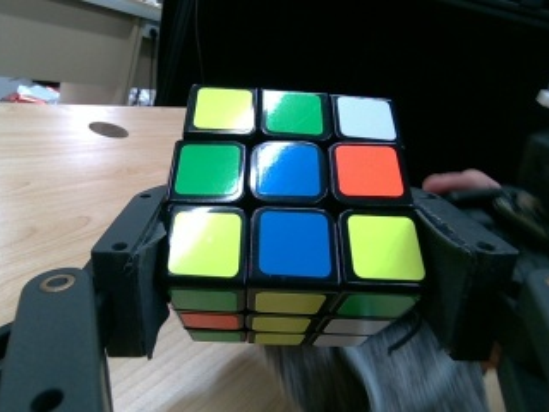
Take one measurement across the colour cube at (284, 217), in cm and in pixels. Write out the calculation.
True span ~ 5.7 cm
Opposite edges: (165, 211), (416, 224)
Span in the image = sqrt((416 - 165)**2 + (224 - 211)**2) = 251 px
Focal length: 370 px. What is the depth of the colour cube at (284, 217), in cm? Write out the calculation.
Depth = focal length * true span / span in the image = 370 * 5.7 / 251 = 8.4 cm
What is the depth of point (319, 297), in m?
0.080
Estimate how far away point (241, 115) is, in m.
0.097
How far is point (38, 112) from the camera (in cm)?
45.0
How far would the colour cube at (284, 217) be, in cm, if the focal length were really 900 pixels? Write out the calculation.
Depth = focal length * true span / span in the image = 900 * 5.7 / 251 = 20.4 cm
